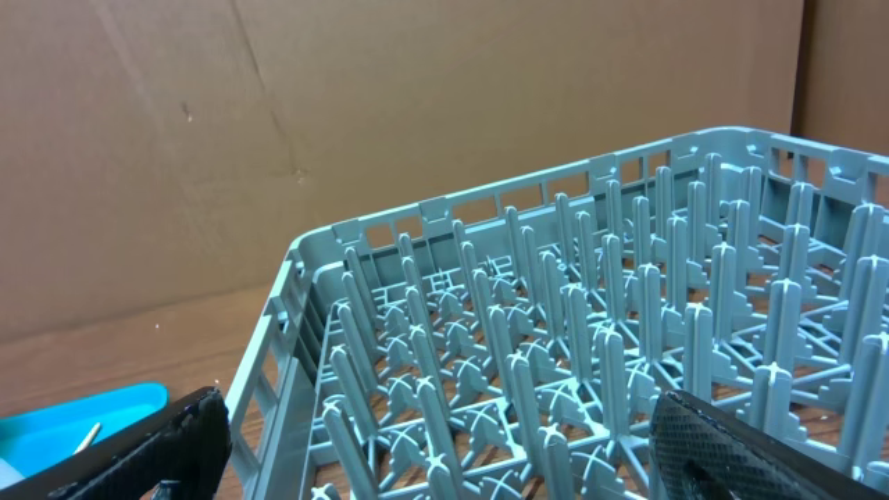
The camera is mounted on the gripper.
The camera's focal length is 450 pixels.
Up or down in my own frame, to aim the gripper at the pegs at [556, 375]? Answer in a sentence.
Go down.
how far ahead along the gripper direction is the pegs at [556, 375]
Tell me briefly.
Roughly 19.4 cm ahead of the tips.
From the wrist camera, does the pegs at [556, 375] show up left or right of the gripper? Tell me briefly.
Going by the photo, right.
